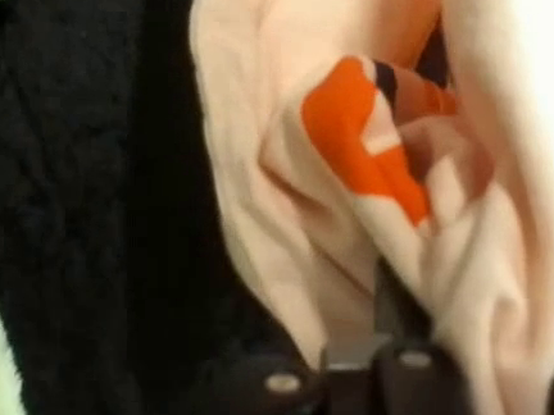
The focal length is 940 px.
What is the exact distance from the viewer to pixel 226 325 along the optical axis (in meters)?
0.289

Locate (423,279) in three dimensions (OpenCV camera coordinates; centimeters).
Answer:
(2.2, 1.1, 14.3)

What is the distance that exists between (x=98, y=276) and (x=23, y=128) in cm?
4.6

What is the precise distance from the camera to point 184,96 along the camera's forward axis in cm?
28.0

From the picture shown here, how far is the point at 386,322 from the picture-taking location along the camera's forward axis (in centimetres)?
14.9

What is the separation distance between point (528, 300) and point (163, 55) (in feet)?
0.550

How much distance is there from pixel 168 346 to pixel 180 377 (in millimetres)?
10

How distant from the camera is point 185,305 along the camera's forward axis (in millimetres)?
281

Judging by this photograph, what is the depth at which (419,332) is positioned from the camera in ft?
0.460

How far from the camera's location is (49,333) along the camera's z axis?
0.258m

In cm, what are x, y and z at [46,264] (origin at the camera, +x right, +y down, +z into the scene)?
(-6.3, 1.6, 25.8)

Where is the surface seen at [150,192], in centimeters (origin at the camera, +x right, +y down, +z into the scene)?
(-3.7, -0.4, 27.4)

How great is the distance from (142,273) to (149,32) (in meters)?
0.070

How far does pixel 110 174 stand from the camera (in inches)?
10.53

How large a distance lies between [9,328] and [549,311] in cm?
16.3

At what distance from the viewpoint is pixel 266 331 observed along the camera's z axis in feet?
0.974

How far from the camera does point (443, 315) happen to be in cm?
13.6
